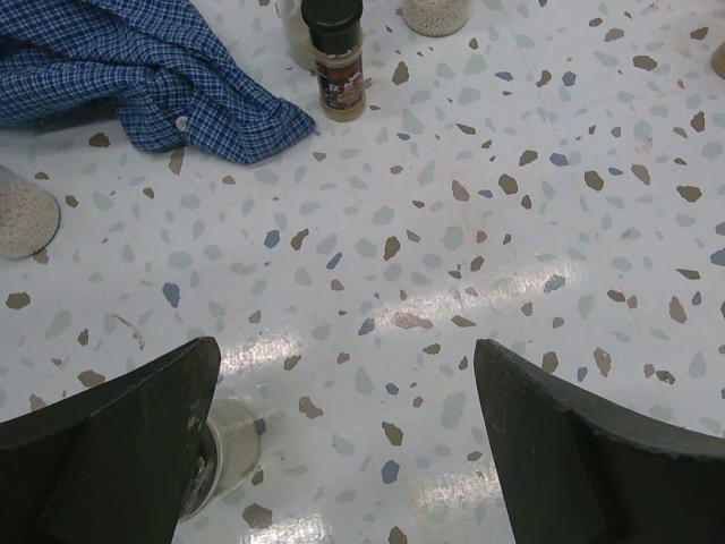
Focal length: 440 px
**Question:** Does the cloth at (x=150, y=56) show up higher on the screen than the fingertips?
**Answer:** Yes

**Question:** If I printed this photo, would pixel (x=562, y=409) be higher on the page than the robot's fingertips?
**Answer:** No

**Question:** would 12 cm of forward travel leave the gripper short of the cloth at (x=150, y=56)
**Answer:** Yes

